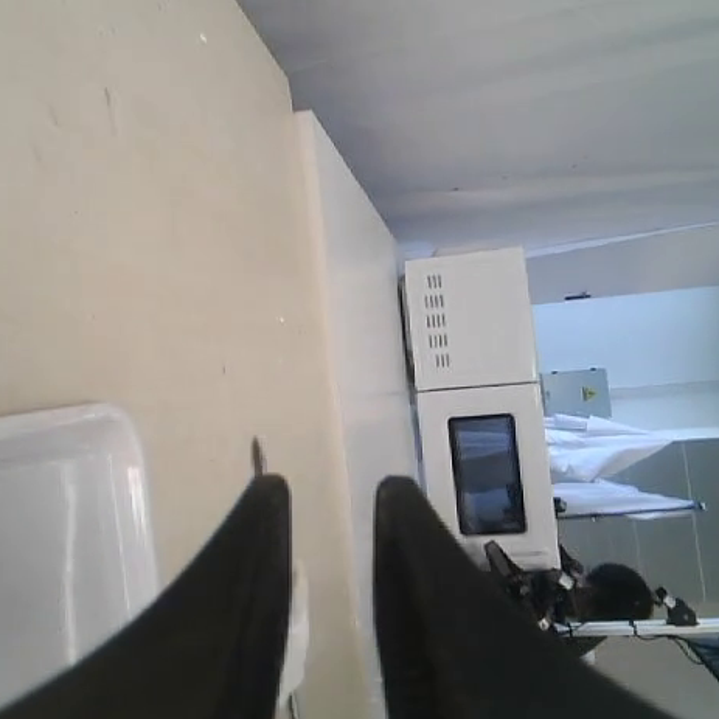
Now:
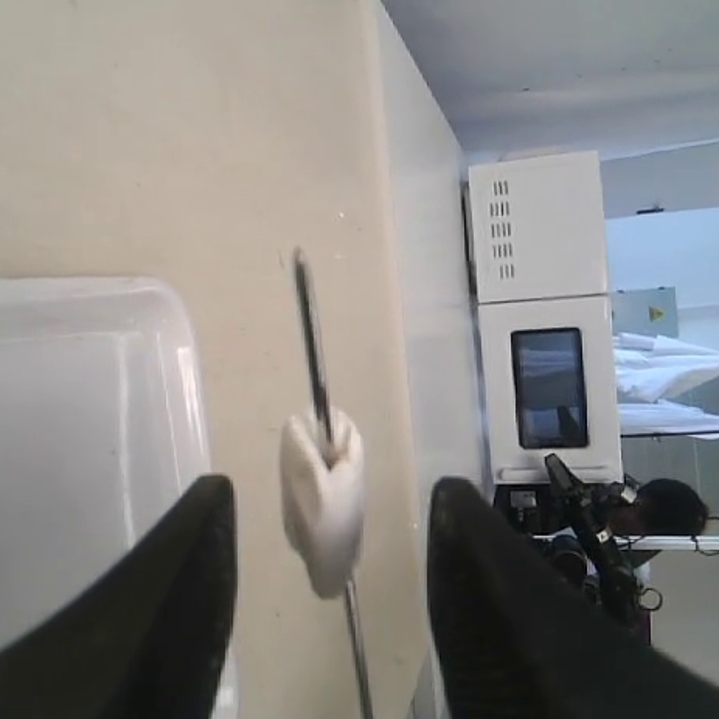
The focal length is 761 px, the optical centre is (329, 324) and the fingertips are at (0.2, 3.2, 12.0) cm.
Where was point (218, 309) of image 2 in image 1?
[165, 424]
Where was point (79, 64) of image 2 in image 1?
[44, 212]
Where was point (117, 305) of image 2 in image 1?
[73, 432]
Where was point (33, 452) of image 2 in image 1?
out of view
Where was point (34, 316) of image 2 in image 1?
[0, 450]
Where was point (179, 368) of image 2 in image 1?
[129, 486]
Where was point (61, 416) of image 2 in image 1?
[19, 543]
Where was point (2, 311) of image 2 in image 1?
out of view
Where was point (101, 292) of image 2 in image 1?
[59, 422]
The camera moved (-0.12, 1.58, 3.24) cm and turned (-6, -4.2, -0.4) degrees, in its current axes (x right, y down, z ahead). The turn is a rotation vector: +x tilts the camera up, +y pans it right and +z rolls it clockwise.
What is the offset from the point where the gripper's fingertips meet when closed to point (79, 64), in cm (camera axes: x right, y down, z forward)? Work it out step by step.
In image 1: (44, 212)
Lens distortion: small
With the camera's turn undone = (44, 212) rotated by (6, 4.2, 0.4) degrees = (102, 131)
Shift in y = 131 - 64 = 67 px
Pixels from centre = 131 - 324 = -193 px
Depth = (focal length * move down - pixels from centre * move ahead) / shift = (761 * 1.58 - (-193) * 3.24) / 67 = (1202.38 - (-625.32)) / 67 = 1827.7 / 67 = 27.3 cm
Right of the camera ~ -8.8 cm
Down from the camera ~ -9.2 cm
From the fingertips = (right, down, depth) - fingertips = (-8.8, -9.2, 27.3) - (0.2, 3.2, 12.0) = (-9.0, -12.4, 15.3) cm
Between the fingers? no
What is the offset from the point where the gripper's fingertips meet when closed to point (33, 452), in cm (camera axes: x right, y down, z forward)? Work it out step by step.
In image 1: out of view, so can't triangulate
Depth ~ 22.2 cm
Right of the camera = (x - centre x) * depth / focal length = (33 - 329) * 22.2 / 761 = -8.6 cm
Down from the camera = (y - centre y) * depth / focal length = (452 - 324) * 22.2 / 761 = 3.7 cm
From the fingertips = (right, down, depth) - fingertips = (-8.6, 3.7, 22.2) - (0.2, 3.2, 12.0) = (-8.8, 0.5, 10.2) cm
Between the fingers? no
